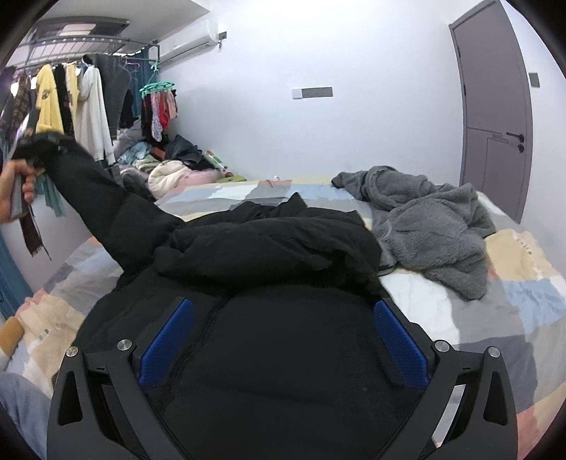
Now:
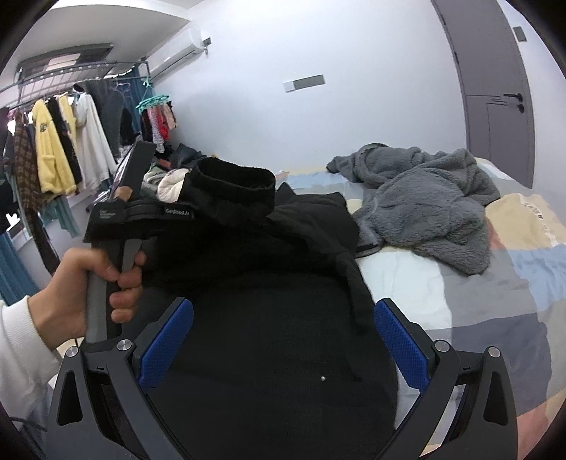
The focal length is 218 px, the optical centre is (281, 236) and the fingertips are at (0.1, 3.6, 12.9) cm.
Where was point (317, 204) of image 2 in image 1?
[343, 222]
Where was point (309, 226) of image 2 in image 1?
[345, 243]
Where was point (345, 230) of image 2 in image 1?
[372, 251]
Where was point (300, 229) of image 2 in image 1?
[338, 245]
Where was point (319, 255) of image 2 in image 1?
[354, 273]
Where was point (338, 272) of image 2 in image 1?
[367, 290]
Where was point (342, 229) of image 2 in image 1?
[369, 249]
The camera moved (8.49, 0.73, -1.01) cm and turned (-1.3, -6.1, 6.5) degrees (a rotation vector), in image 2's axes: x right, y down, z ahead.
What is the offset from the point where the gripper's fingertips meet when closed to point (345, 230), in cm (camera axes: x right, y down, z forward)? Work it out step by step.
Match in image 1: (372, 251)
Lens distortion: too large to triangulate
Depth ~ 32.2 cm
Right of the camera ~ 9.8 cm
Down from the camera ~ -0.9 cm
From the fingertips = (right, down, depth) - fingertips = (9.8, -0.9, 32.2) - (0.1, 3.6, 12.9) = (9.7, -4.5, 19.3) cm
Between the fingers? no
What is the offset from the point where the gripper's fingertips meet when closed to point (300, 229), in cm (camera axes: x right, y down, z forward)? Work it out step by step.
Match in image 1: (338, 245)
Lens distortion: small
With the camera's turn undone = (338, 245) rotated by (1.3, 6.1, -6.5) degrees = (364, 232)
Disparity in x = 364 - 300 = 64 px
Pixels from centre = 364 - 281 = 83 px
Depth = (focal length * move right - pixels from centre * move ahead) / disparity = (218 * 8.49 - 83 * (-1.01)) / 64 = (1850.82 - (-83.83)) / 64 = 1934.65 / 64 = 30.2 cm
Right of the camera = (x - centre x) * depth / focal length = (300 - 281) * 30.2 / 218 = 2.6 cm
Down from the camera = (y - centre y) * depth / focal length = (229 - 236) * 30.2 / 218 = -1.0 cm
From the fingertips = (right, down, depth) - fingertips = (2.6, -1.0, 30.2) - (0.1, 3.6, 12.9) = (2.5, -4.6, 17.3) cm
Between the fingers? no
